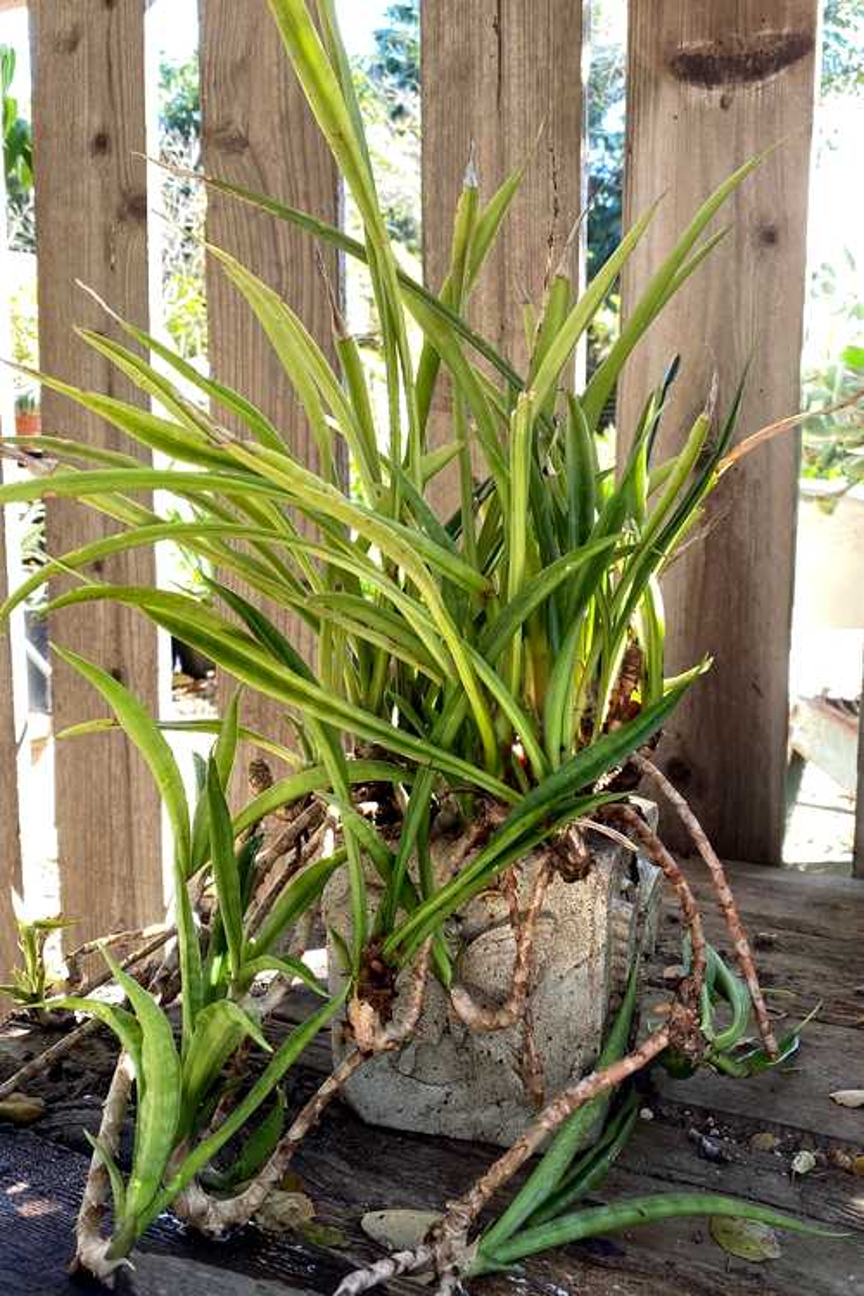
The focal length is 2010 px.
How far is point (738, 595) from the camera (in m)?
1.907
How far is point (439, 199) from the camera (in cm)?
191.9
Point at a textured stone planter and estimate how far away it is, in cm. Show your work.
Pixel: (559, 1001)
Opposite edges: (372, 1122), (652, 866)
Span in the image = √((652 - 372)² + (1122 - 866)²) = 379 px
Physical span ≈ 24.9 cm
Distance from the camera = focal length × physical span / span in the image = 2010 × 24.9 / 379 = 132.1 cm
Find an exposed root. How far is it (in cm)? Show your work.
Pixel: (721, 897)
Opposite edges: (638, 752), (776, 1056)
Span in the image = √((776 - 638)² + (1056 - 752)²) = 334 px
Physical span ≈ 21.9 cm
Distance from the camera = focal length × physical span / span in the image = 2010 × 21.9 / 334 = 131.8 cm
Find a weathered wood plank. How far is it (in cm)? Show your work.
Pixel: (730, 325)
Opposite edges: (723, 0), (736, 857)
Span in the image = √((736 - 723)² + (857 - 0)²) = 857 px
Physical span ≈ 79.4 cm
Distance from the camera = focal length × physical span / span in the image = 2010 × 79.4 / 857 = 186.2 cm
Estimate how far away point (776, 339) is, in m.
1.840
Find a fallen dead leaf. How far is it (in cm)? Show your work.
Pixel: (398, 1227)
Opposite edges: (363, 1229), (439, 1219)
Span in the image = √((439 - 363)² + (1229 - 1219)²) = 77 px
Physical span ≈ 4.7 cm
Distance from the camera = focal length × physical span / span in the image = 2010 × 4.7 / 77 = 122.7 cm
